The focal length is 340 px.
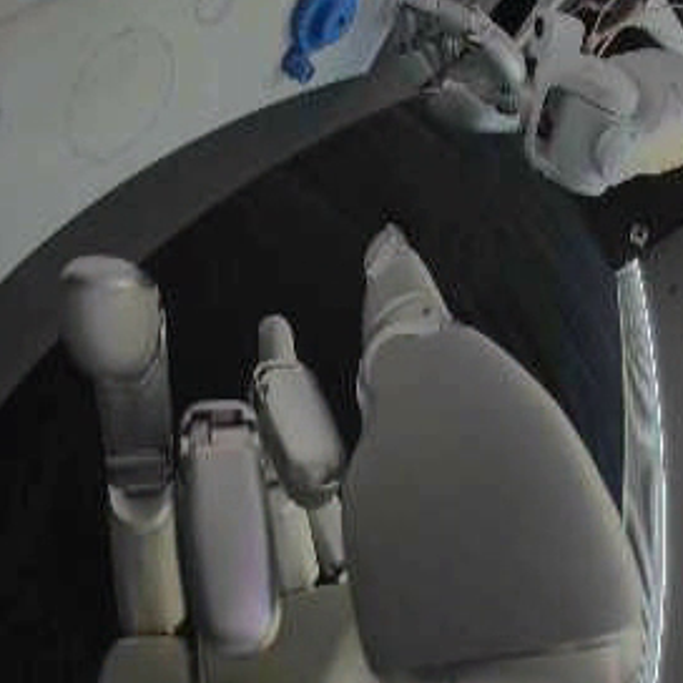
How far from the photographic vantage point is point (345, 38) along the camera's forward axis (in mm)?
273

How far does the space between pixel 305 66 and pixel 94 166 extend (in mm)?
163

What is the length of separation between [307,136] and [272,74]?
6.29 inches

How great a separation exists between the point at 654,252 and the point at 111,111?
3324mm

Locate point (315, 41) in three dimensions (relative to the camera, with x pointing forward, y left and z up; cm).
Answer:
(21.9, 2.2, 17.9)

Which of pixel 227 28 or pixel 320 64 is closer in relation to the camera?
pixel 227 28

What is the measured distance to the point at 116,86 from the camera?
13.2 cm

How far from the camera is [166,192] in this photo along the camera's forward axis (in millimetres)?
245

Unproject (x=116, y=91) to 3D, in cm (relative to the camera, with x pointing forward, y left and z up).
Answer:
(13.4, 11.3, 10.2)

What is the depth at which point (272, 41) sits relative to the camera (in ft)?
0.68

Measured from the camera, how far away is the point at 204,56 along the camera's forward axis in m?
0.17

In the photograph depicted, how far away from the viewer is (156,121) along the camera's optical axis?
17.4 centimetres

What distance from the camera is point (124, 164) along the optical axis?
0.568ft

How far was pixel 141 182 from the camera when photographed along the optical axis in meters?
0.21

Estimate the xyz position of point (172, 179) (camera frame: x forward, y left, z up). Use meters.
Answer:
(0.240, 0.133, 0.103)

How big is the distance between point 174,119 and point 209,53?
0.128 ft

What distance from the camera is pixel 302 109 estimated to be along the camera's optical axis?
33.4 cm

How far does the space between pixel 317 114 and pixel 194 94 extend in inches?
8.46

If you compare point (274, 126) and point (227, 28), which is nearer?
point (227, 28)

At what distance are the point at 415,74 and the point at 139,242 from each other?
502 mm
